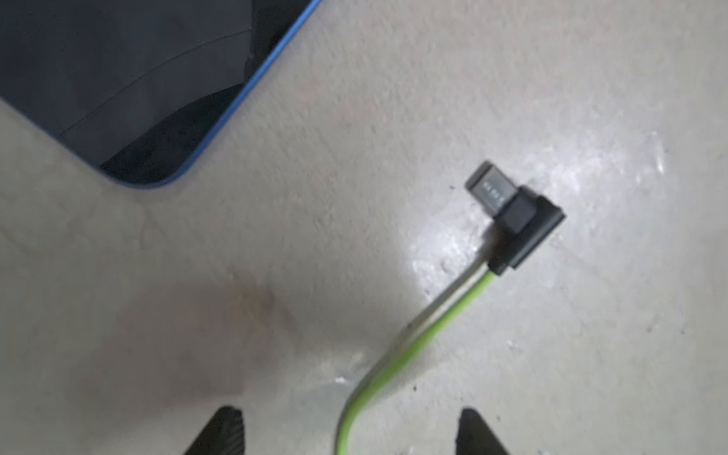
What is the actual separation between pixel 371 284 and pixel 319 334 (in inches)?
0.68

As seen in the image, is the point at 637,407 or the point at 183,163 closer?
the point at 183,163

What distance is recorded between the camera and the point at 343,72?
84mm

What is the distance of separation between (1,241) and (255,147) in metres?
0.06

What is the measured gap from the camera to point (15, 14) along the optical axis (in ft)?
0.23

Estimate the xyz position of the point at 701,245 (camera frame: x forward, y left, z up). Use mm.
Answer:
(110, -87, -4)

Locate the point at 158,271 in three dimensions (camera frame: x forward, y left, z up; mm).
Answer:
(92, 45, -9)

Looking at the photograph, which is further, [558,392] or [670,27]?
[558,392]

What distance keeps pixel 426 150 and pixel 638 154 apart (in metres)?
0.05

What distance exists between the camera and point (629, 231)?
4.16 inches

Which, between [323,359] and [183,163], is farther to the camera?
[323,359]

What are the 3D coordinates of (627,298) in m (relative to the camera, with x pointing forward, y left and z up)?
(0.112, -0.068, -0.017)

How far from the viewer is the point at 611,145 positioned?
97mm

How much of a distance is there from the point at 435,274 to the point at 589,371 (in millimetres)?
54

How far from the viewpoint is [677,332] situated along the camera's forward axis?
0.12m

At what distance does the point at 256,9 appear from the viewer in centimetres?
7.5

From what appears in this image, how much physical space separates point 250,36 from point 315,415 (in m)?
0.09

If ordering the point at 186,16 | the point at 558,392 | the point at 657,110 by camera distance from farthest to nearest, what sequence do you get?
the point at 558,392 > the point at 657,110 > the point at 186,16

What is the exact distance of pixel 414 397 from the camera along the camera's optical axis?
113mm

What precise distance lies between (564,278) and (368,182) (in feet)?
0.18

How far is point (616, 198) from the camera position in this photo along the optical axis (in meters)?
0.10

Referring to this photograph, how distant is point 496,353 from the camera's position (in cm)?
11.2

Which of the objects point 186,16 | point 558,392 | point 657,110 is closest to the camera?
point 186,16
